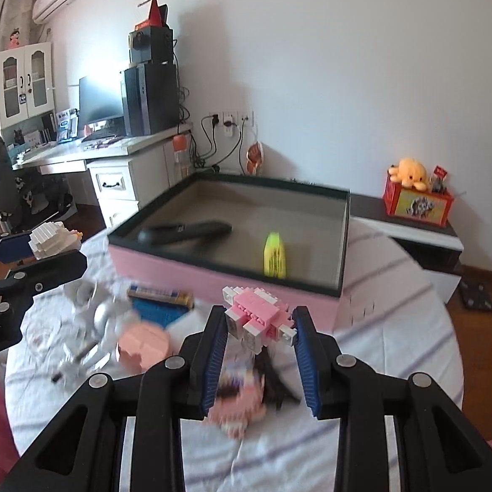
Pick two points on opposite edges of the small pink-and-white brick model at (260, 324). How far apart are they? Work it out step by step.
True size ≈ 2.8 cm
Edges: (252, 288), (266, 346)
Size in pixels = √((266 - 252)² + (346 - 288)²) = 60 px
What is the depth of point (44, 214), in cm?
134.2
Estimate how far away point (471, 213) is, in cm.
112.5
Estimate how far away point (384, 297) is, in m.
0.278
